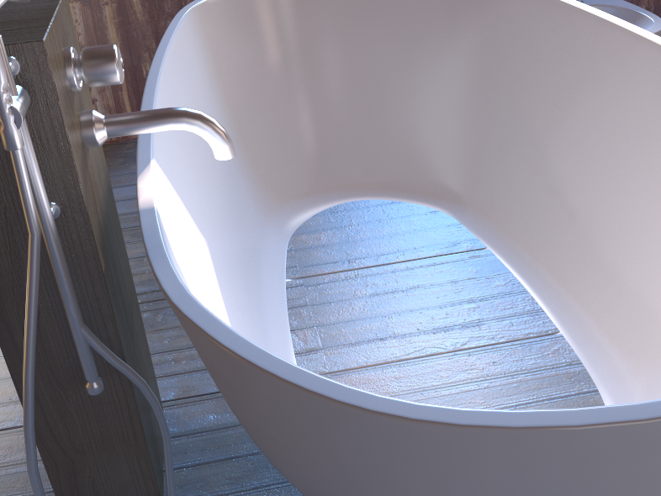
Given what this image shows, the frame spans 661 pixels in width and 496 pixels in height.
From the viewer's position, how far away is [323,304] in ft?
6.55

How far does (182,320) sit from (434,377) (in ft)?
3.02

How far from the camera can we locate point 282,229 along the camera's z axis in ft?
7.50

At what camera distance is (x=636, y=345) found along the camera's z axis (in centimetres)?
169

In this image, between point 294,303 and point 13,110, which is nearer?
point 13,110

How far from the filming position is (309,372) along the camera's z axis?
0.85 meters

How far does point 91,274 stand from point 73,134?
23 centimetres

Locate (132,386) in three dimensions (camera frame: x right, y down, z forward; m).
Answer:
(-0.35, 0.24, 1.30)

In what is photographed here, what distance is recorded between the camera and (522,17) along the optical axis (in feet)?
6.92

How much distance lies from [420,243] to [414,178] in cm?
31

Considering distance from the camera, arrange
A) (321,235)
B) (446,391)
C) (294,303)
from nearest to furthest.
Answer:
(446,391) → (294,303) → (321,235)

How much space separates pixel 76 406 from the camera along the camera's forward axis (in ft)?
4.27

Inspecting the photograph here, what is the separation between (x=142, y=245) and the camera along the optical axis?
7.47 ft

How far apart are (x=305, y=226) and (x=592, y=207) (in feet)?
2.80

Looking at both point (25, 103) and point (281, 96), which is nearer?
point (25, 103)

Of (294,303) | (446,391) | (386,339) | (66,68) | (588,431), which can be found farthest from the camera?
(294,303)

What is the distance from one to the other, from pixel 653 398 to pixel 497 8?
1.20 m

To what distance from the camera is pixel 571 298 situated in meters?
1.91

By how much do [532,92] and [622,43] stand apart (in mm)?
348

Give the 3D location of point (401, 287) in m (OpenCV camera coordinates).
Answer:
(0.19, 0.11, 2.04)

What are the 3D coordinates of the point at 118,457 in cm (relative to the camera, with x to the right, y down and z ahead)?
(-39, 39, 139)

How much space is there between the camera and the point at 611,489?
953mm

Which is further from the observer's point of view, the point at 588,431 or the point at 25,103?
the point at 25,103
